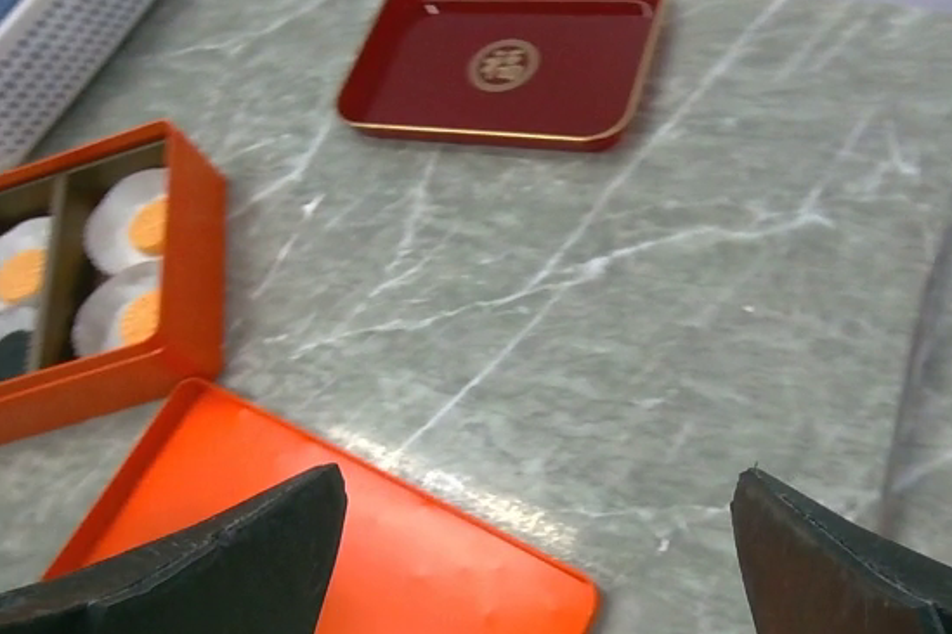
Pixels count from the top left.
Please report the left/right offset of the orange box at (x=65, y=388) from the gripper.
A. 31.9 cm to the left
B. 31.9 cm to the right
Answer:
A
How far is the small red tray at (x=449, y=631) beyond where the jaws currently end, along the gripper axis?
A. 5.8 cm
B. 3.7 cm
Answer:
A
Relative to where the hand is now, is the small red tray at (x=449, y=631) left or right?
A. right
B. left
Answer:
B
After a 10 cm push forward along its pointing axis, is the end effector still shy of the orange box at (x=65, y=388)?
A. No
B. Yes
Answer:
B
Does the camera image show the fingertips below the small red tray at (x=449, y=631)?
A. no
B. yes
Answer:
A
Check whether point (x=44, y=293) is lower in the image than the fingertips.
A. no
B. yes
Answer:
A
